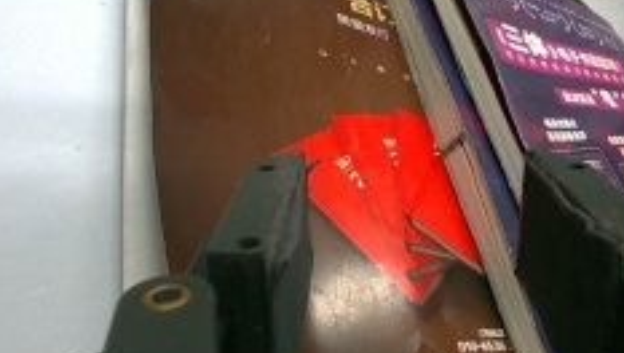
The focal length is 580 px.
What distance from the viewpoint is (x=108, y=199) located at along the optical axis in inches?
5.95

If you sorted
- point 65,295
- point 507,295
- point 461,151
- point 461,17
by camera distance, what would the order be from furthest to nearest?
point 461,17
point 461,151
point 507,295
point 65,295

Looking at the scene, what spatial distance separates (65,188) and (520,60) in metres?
0.19

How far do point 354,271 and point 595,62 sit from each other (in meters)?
0.21

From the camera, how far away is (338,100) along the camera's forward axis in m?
0.20

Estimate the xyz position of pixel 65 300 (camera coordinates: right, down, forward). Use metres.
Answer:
(-0.053, 0.027, 0.133)

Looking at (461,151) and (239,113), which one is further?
(461,151)

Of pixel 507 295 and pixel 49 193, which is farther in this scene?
pixel 507 295

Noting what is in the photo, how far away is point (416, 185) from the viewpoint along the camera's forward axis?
0.20 m

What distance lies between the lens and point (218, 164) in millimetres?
163

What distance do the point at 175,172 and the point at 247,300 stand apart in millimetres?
85

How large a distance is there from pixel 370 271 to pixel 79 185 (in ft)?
0.27

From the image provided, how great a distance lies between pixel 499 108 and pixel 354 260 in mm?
89

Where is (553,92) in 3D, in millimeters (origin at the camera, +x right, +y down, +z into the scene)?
(107, -37, 247)

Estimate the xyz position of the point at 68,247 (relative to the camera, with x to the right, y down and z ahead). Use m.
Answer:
(-0.056, 0.016, 0.140)

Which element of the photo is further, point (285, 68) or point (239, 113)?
point (285, 68)

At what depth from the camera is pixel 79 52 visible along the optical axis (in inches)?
6.76

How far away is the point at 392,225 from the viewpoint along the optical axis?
0.600 ft

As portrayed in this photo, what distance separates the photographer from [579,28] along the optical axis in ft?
1.03

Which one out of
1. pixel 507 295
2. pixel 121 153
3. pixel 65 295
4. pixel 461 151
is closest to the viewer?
pixel 65 295

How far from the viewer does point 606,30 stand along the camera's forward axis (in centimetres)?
33.9

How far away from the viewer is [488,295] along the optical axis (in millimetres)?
184

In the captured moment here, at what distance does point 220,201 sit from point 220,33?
0.220 ft
